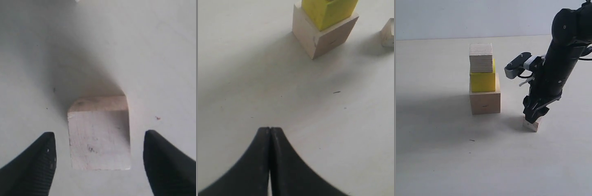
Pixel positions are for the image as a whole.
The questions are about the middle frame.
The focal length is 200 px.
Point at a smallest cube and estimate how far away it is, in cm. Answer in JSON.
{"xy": [391, 32], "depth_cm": 36.8}
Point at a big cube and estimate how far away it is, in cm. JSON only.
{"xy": [324, 34], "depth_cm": 32.7}
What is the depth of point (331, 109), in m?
0.365
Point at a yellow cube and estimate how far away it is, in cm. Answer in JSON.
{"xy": [328, 10], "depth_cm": 28.7}
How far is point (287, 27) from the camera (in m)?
0.430
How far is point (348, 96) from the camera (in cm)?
37.1
